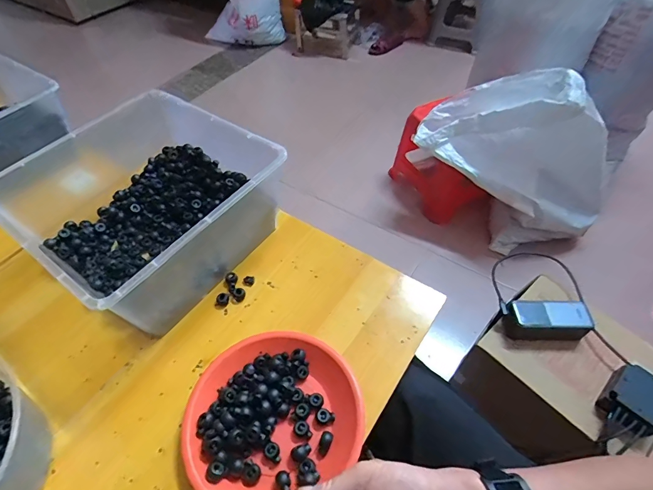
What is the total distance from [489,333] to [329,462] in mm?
404

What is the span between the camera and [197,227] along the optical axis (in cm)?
43.6

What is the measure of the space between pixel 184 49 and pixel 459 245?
1.658 meters

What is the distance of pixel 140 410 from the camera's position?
45.6 cm

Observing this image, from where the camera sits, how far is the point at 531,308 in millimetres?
657

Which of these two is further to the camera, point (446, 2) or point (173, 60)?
point (173, 60)

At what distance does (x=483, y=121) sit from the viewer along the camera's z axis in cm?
95.3

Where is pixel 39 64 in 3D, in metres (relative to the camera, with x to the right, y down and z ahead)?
(-1.681, -1.060, 2.243)

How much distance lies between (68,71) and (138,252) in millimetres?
2322

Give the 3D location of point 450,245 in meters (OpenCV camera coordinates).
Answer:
(0.410, 0.001, 1.267)

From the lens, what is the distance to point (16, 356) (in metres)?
0.497

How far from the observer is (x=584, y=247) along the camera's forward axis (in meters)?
1.134

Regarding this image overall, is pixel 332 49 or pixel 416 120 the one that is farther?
pixel 332 49

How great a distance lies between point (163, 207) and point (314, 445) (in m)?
0.418

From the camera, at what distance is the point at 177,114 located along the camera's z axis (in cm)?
60.4

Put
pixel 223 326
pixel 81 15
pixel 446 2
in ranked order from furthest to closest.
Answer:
pixel 81 15
pixel 446 2
pixel 223 326

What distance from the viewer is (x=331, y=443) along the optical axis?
0.423 metres

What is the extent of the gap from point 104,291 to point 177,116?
287 millimetres

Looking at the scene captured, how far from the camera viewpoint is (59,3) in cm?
192.3

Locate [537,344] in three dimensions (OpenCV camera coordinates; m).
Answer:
(0.373, 0.176, 0.677)

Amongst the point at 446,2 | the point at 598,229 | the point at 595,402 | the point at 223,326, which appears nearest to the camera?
the point at 223,326

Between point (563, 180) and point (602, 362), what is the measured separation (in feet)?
1.827

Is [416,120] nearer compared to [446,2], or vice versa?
[416,120]
